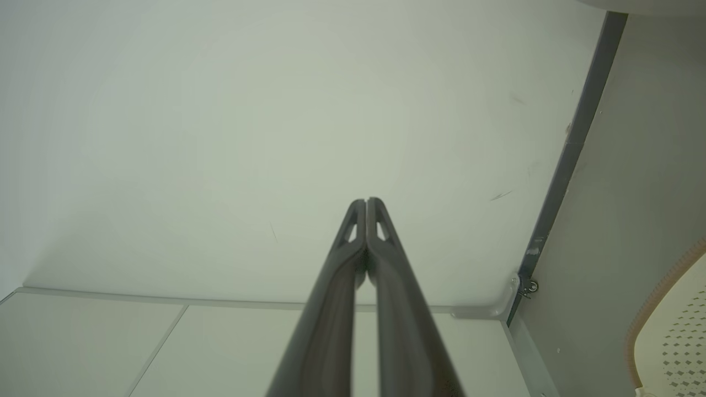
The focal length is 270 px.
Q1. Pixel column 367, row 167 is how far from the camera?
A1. roughly 77.0 cm

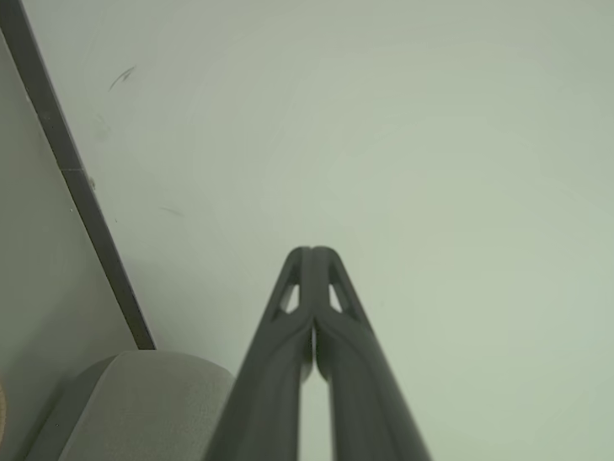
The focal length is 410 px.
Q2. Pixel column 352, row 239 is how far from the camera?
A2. roughly 50.6 cm

